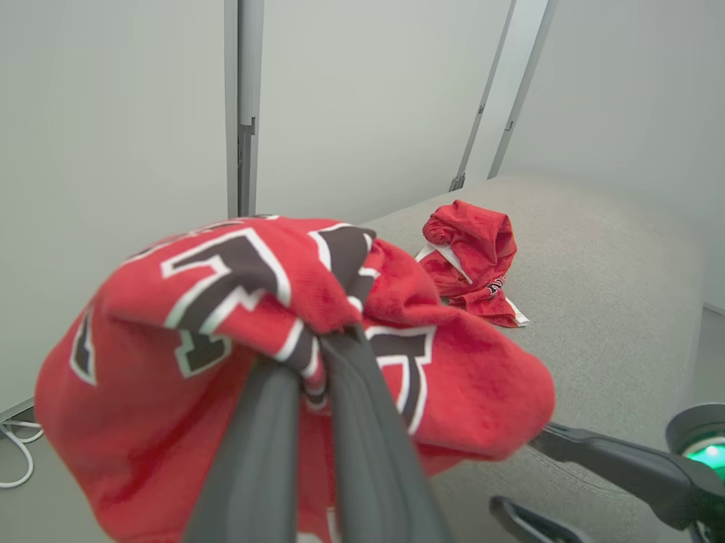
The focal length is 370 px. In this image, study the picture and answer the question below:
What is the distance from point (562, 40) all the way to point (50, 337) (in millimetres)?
1580

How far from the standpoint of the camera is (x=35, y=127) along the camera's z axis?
0.416 m

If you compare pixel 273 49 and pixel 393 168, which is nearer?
pixel 273 49

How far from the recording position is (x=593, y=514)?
1.137 ft

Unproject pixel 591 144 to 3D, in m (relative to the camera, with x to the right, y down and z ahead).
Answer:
(0.748, -0.417, 1.248)

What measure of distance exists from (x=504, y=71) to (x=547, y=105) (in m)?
0.201

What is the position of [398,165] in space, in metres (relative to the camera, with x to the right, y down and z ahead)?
(0.115, -0.337, 1.174)

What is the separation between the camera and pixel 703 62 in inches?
38.92

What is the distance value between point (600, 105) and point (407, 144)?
61.9 cm

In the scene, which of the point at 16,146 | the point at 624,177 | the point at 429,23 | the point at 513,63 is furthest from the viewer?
the point at 513,63

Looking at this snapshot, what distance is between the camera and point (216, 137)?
63.4 centimetres

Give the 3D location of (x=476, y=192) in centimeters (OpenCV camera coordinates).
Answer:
(27.7, -19.3, 92.1)

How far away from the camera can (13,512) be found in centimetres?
48.7

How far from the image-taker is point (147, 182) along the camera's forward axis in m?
0.568

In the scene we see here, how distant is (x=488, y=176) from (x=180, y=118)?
130.2 centimetres

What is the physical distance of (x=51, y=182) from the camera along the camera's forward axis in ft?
1.501

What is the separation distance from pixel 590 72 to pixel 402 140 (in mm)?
638

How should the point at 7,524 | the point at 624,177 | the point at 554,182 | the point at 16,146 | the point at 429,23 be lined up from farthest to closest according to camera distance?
the point at 624,177
the point at 554,182
the point at 429,23
the point at 7,524
the point at 16,146

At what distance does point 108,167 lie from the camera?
0.509 m

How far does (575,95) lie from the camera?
4.048 ft

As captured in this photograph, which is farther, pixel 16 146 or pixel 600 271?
pixel 600 271

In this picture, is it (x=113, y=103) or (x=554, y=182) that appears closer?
(x=113, y=103)

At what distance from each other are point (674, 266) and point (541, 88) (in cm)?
83.9
